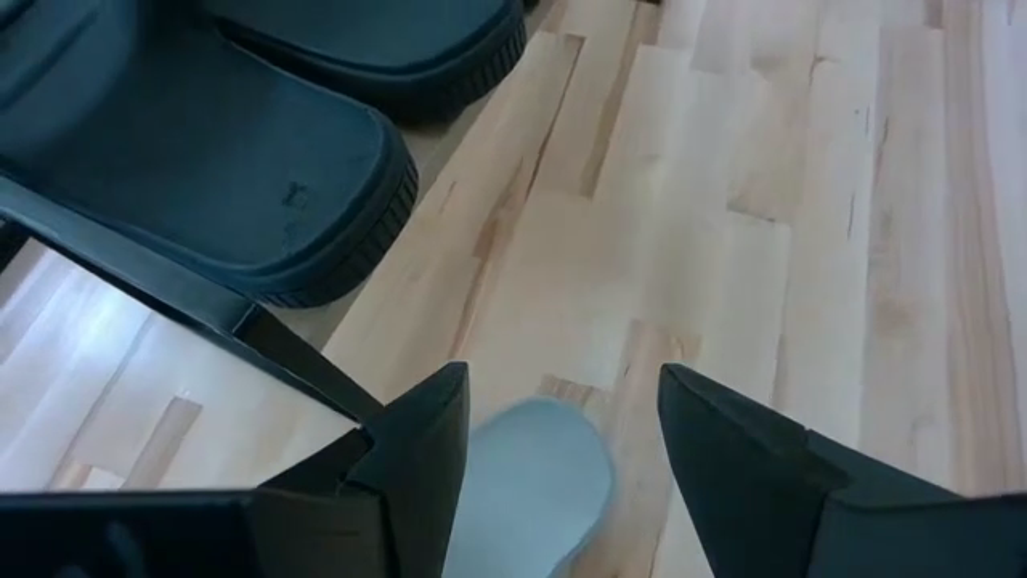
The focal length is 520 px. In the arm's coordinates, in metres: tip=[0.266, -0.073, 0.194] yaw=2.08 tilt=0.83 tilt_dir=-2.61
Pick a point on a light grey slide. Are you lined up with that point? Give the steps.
Light grey slide: pixel (522, 506)
Where the gripper would land if lowered vertically: (545, 489)
Error right in the picture ≈ -0.012 m
Error up in the picture ≈ -0.008 m
Picture right, in the arm's axes = (cos(yaw), sin(yaw)) = (cos(2.08), sin(2.08)) = (-0.487, 0.873)
Picture up, in the arm's axes = (-sin(yaw), cos(yaw)) = (-0.873, -0.487)
Move = error right * picture right + error up * picture up = -0.012 * (-0.487, 0.873) + (-0.008) * (-0.873, -0.487) = (0.013, -0.007) m
Target = tip + move = (0.266, -0.073) + (0.013, -0.007) = (0.279, -0.080) m
Distance to move = sqrt(0.013^2 + (-0.007)^2) = 0.015 m
Lined up (within 0.02 m)? 0.015 < 0.02, so yes
